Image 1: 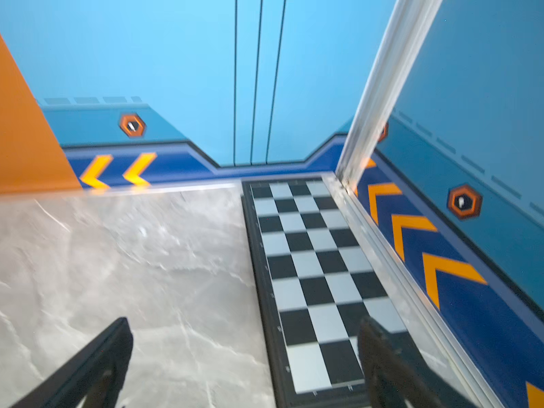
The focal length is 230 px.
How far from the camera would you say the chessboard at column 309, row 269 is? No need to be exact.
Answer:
~32 cm
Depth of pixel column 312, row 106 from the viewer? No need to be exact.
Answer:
~46 cm
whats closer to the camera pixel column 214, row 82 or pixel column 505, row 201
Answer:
pixel column 505, row 201
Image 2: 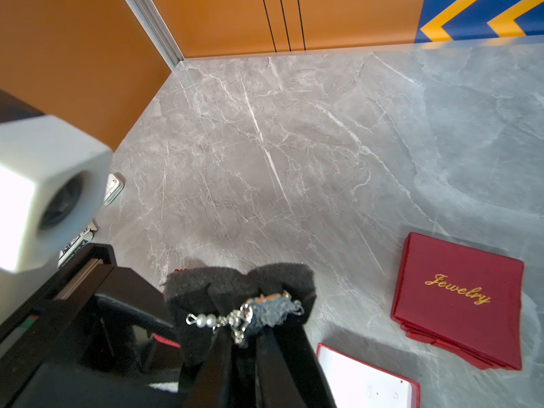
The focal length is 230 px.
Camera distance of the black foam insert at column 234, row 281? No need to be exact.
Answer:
~9 cm
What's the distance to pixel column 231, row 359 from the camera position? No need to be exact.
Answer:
~7 cm
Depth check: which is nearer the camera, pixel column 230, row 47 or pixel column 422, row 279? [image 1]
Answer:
pixel column 230, row 47
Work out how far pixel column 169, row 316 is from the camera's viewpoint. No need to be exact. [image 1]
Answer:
~28 cm
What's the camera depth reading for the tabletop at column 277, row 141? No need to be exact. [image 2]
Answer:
~40 cm
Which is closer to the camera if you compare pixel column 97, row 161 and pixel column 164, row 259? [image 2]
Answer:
pixel column 97, row 161
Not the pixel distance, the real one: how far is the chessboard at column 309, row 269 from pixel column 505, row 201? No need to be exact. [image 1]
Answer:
~24 cm
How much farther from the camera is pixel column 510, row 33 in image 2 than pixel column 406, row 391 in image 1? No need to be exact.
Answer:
31 cm
